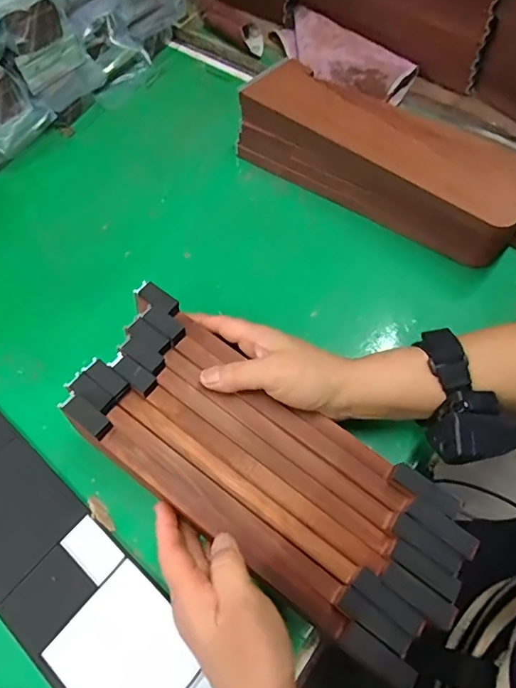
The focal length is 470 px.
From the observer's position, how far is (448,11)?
48.6cm

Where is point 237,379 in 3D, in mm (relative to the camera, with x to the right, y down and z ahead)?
(-15, 26, 349)

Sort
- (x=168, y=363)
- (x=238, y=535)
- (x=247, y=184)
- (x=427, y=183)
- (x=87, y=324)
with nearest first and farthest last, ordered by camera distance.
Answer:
(x=238, y=535)
(x=168, y=363)
(x=427, y=183)
(x=87, y=324)
(x=247, y=184)

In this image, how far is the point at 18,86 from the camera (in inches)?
20.18

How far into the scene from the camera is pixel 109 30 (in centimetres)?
54.8

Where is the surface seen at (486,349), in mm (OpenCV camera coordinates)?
(167, 4, 342)

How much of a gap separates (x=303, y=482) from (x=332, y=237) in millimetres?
262

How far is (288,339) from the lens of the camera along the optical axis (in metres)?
0.361

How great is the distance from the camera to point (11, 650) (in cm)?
34.9

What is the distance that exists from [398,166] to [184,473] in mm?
328

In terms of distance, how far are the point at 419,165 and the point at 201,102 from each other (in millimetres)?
307

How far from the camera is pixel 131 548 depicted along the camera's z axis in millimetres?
377

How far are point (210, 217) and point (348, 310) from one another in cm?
18.7

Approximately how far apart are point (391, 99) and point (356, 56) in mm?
69

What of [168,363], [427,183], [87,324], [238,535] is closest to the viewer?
[238,535]

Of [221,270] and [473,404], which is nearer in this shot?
[473,404]

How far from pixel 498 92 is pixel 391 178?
209 millimetres

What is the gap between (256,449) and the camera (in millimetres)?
353

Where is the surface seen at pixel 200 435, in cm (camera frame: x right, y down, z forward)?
(-4.4, 7.0, 35.5)

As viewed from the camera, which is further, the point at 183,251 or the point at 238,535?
the point at 183,251

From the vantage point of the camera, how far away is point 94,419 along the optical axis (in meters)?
0.333

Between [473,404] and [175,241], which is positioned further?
[175,241]

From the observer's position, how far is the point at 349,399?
13.86 inches
